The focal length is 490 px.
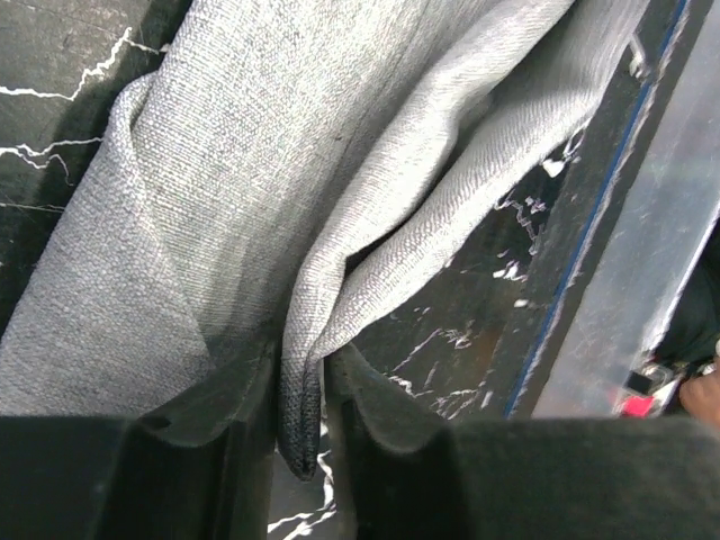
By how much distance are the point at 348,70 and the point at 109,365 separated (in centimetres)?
10.1

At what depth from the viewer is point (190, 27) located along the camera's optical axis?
0.10 meters

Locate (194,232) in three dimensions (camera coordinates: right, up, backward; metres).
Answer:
(-0.041, 0.009, -0.117)

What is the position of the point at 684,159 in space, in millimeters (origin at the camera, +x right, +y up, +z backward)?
(304, 104, -491)

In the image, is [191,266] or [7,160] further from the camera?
[191,266]

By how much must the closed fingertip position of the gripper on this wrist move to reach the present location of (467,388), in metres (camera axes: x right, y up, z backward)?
(0.086, -0.057, -0.170)

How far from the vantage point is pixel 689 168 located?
51.9cm

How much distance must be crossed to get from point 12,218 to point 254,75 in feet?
0.21

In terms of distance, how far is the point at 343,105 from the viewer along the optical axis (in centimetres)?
14.2

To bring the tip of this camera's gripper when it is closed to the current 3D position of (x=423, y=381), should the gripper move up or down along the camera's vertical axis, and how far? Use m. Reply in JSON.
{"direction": "down", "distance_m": 0.042}

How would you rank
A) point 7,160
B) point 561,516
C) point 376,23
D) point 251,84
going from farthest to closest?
point 376,23, point 251,84, point 7,160, point 561,516

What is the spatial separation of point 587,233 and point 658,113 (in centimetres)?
10.5

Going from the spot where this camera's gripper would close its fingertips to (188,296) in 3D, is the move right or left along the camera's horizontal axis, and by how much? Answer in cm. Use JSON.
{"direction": "left", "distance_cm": 2.6}

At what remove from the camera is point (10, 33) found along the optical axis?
0.09 metres

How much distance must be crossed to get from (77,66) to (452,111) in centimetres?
9.4

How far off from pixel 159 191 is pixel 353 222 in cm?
4.9

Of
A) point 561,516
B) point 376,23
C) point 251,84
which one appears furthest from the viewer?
point 376,23

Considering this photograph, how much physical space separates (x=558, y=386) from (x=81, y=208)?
18.18 inches

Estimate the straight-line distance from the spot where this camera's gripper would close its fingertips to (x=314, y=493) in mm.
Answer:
121

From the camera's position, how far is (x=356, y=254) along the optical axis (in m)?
0.13

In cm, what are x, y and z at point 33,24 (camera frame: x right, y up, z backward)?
(-6.6, 5.0, -9.1)

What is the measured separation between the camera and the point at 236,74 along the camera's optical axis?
112 mm

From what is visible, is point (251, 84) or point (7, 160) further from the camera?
point (251, 84)

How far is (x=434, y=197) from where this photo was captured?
13.2 centimetres

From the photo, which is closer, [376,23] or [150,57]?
[150,57]

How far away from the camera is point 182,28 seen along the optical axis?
10.4cm

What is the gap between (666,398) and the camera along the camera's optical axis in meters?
0.89
